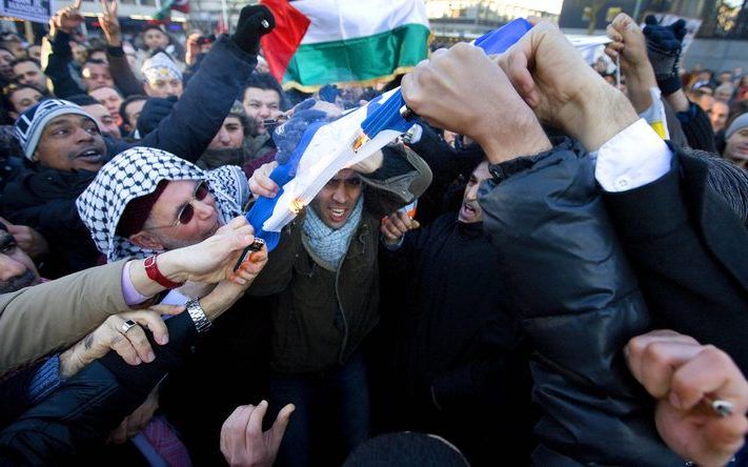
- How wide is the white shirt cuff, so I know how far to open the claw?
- roughly 7.9cm
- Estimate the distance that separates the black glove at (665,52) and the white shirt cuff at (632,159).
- roughly 83.7cm
